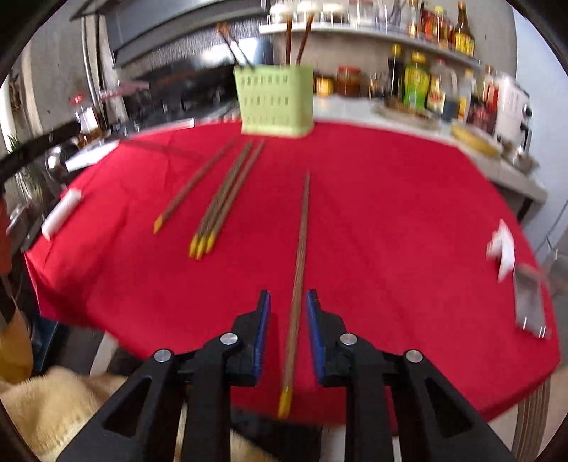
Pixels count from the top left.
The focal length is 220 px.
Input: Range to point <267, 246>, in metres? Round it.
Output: 0.19m
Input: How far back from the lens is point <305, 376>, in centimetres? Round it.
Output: 12cm
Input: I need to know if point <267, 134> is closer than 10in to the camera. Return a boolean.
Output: false
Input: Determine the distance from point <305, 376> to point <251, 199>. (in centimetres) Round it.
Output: 18cm
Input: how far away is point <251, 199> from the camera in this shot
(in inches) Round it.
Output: 9in
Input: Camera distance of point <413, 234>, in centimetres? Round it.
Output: 19cm
